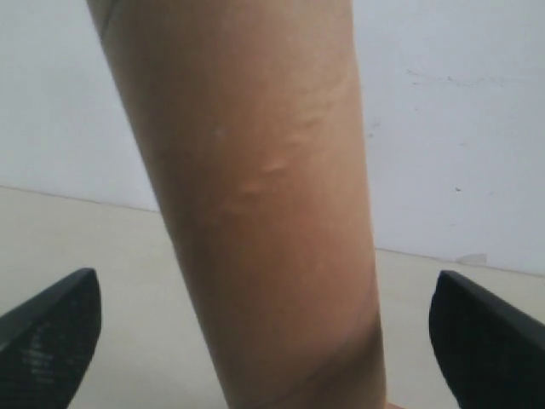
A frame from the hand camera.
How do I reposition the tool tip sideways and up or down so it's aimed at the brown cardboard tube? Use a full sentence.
The planar move that aligns the end effector with the brown cardboard tube is 0.5 cm left and 6.3 cm up.
